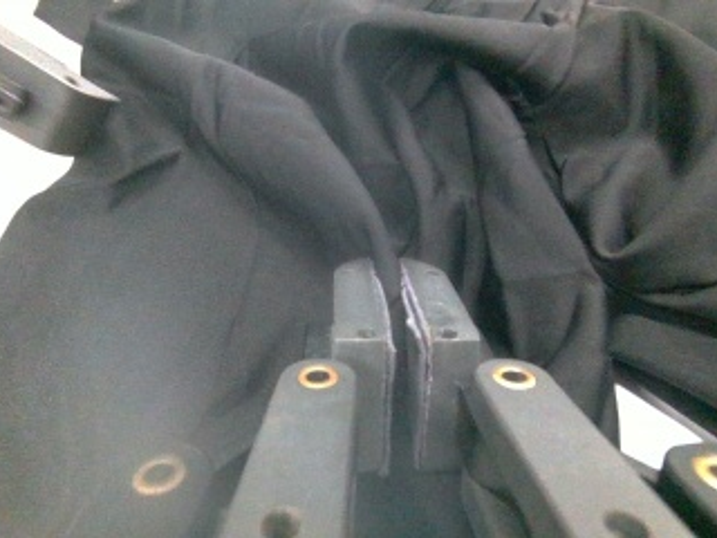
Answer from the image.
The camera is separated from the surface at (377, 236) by 13 cm.
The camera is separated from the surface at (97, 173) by 16 cm.
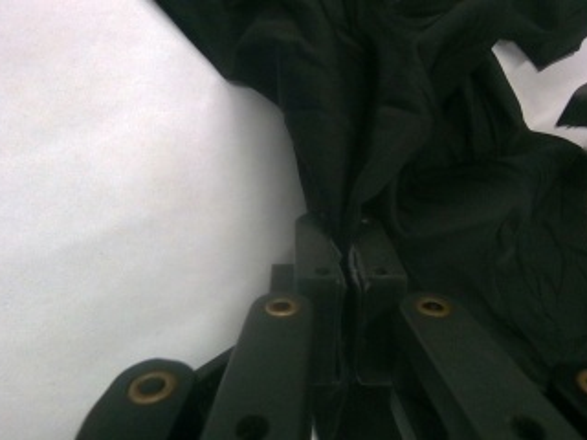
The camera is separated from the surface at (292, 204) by 13 cm.
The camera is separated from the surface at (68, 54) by 11 cm.
